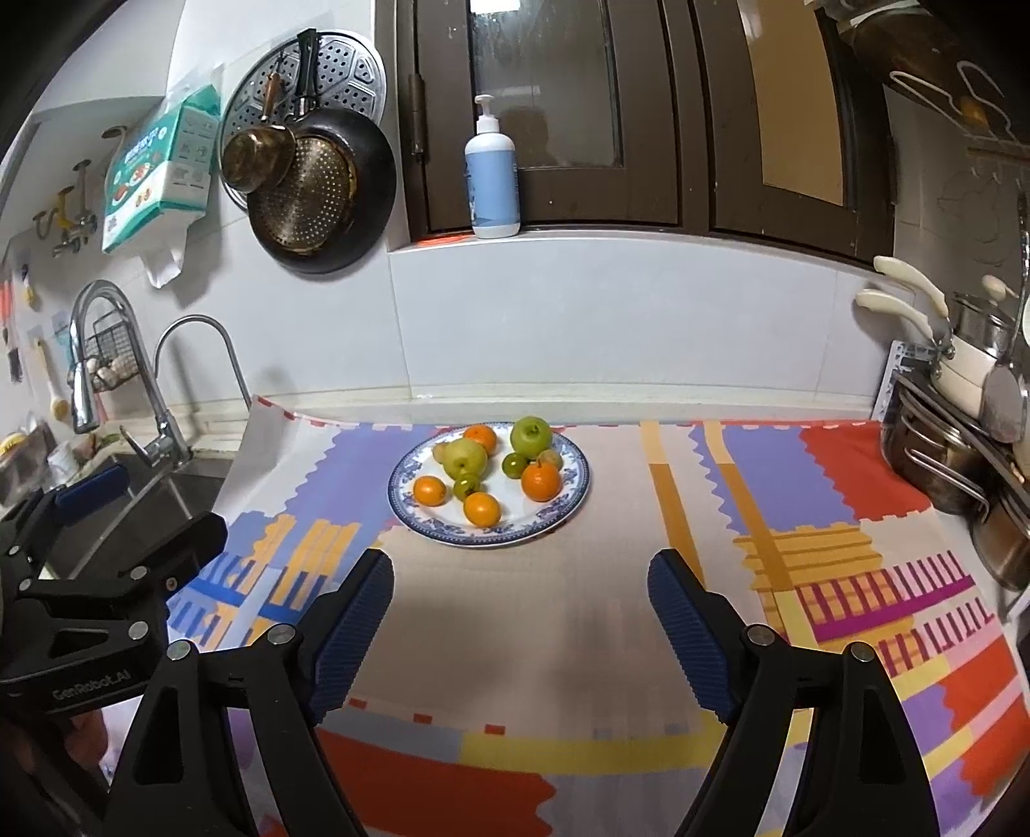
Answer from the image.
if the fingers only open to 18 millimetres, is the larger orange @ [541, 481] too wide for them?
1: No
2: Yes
2
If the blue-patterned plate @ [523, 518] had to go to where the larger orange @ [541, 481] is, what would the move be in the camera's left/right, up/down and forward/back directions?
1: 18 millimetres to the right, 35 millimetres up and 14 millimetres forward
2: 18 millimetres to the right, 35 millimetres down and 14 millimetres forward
1
